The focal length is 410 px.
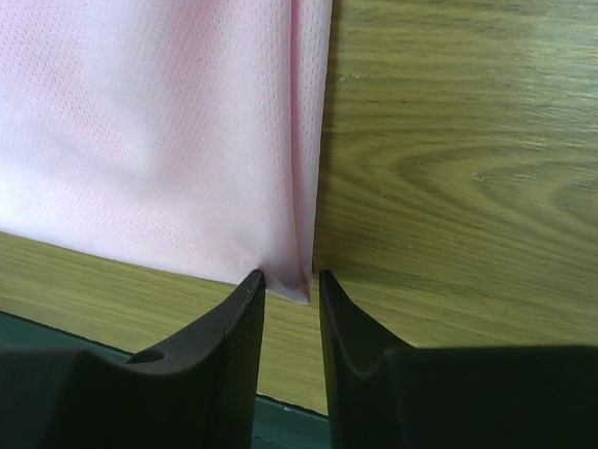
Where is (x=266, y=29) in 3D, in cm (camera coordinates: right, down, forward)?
(-0.7, -4.5, 9.4)

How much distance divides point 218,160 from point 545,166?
0.089m

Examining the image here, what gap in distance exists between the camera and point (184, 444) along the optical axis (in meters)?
0.062

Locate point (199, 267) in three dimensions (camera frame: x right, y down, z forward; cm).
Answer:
(-4.0, 1.7, 16.3)

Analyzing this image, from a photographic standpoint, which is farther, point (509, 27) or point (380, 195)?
point (380, 195)

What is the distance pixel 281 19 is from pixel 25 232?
0.161 m

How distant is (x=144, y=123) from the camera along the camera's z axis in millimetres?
121

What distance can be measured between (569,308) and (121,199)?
6.18 inches

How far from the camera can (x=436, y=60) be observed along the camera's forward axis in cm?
9.0

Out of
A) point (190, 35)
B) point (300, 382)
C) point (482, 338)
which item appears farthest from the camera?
point (300, 382)

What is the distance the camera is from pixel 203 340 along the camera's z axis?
8.5cm

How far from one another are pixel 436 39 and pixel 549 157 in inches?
1.58

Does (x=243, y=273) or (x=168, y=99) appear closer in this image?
(x=168, y=99)

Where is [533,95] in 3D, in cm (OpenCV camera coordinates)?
(5.2, -2.9, 8.9)

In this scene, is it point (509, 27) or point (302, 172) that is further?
point (302, 172)

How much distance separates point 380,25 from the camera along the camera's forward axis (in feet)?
0.292

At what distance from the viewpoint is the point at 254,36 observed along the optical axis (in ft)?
0.314

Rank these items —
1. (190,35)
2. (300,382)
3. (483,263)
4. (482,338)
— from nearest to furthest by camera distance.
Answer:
1. (190,35)
2. (483,263)
3. (482,338)
4. (300,382)

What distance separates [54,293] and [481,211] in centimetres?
24.3

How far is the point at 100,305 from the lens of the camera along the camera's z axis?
236 millimetres

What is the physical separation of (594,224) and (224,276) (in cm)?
12.4

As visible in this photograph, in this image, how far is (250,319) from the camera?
0.113 m

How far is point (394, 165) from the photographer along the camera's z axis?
0.112 meters
